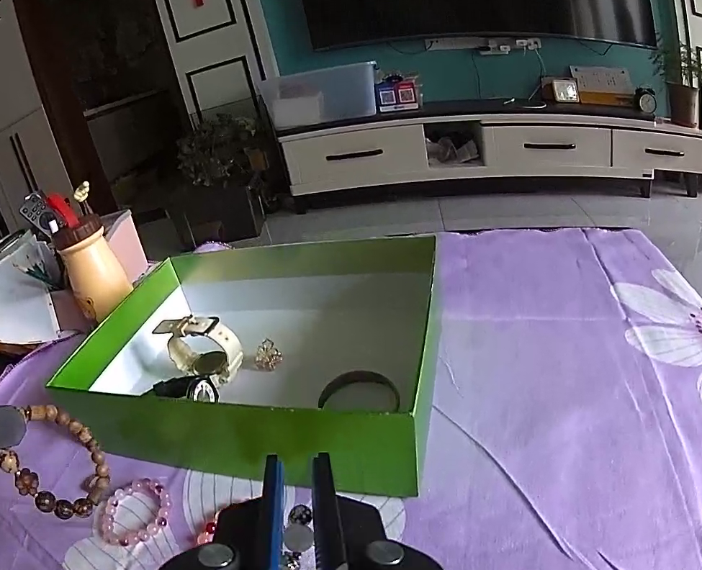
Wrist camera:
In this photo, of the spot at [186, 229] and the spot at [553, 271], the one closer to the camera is the spot at [553, 271].
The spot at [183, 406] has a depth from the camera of 24 cm.
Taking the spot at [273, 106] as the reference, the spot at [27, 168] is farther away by 52 cm.
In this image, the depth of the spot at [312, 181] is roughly 191 cm.
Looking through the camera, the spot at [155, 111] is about 341 cm away.
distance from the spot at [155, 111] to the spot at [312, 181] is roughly 238 cm
